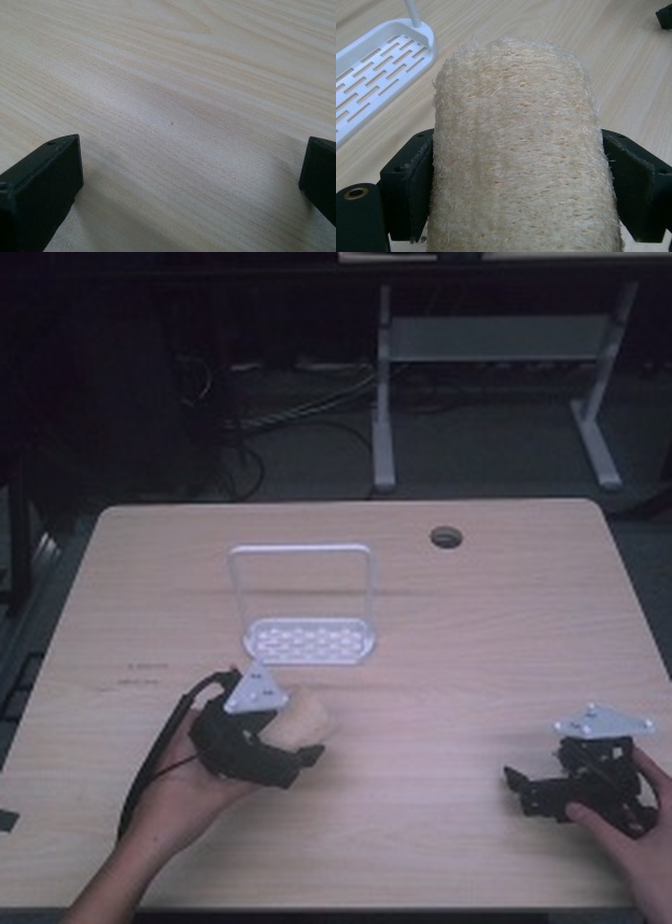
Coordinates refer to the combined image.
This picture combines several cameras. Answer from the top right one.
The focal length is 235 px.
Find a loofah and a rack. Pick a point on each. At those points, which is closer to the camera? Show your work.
Loofah: pixel (516, 156), depth ≈ 6.3 cm
Rack: pixel (344, 101), depth ≈ 19.6 cm
Depths: 6.3 < 19.6
Closer to the camera: loofah
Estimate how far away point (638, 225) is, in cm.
7.1
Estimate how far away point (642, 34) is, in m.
0.234
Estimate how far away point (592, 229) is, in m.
0.059
